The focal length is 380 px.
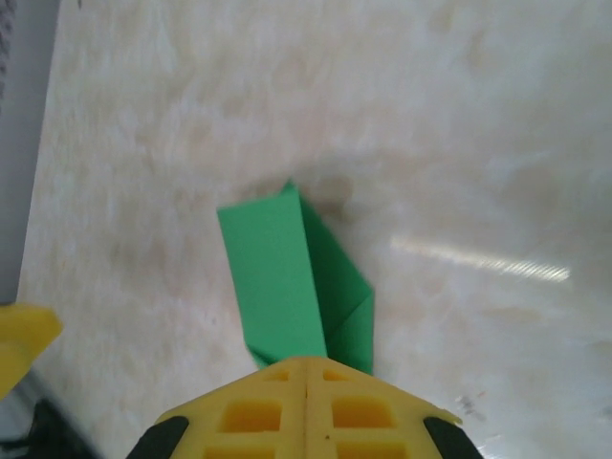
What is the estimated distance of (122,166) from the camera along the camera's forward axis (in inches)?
14.48

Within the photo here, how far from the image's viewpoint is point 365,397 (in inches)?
2.76

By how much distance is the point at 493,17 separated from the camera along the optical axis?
0.558ft

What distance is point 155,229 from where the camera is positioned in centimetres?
32.6

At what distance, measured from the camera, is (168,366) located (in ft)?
0.99

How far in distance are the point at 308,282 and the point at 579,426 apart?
0.400 ft

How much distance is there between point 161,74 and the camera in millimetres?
336

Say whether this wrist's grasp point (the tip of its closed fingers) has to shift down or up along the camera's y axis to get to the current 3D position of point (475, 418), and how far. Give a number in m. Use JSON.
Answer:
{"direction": "down", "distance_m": 0.046}

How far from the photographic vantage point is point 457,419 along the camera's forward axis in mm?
154

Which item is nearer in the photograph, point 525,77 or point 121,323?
point 525,77

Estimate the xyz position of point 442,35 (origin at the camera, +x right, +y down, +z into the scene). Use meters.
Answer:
(0.067, -0.098, 0.184)

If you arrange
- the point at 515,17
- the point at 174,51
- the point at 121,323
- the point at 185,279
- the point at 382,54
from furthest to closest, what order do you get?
the point at 121,323 > the point at 174,51 > the point at 185,279 > the point at 382,54 > the point at 515,17

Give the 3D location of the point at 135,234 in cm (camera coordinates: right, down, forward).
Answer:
(-15.8, 0.1, 34.5)

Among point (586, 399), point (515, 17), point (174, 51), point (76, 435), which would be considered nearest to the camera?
point (586, 399)

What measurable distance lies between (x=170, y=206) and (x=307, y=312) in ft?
0.59

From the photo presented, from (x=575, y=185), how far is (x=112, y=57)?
434mm

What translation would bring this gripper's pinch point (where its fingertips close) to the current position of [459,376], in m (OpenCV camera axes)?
(0.069, 0.029, 0.076)

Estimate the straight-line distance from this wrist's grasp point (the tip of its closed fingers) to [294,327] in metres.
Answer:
0.11

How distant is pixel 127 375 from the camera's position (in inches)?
13.32

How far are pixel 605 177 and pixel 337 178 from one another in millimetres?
122

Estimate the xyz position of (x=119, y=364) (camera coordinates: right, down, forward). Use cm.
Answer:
(-17.5, 12.3, 34.9)

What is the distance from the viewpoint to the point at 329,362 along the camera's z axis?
8.5 centimetres

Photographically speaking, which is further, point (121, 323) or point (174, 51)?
point (121, 323)

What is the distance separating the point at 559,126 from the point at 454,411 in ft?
0.43

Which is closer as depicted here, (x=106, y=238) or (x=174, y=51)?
(x=174, y=51)

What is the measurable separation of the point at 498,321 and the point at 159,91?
1.061 feet

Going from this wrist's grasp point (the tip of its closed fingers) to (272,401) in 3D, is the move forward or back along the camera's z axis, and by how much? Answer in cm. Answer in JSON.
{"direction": "back", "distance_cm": 2.3}
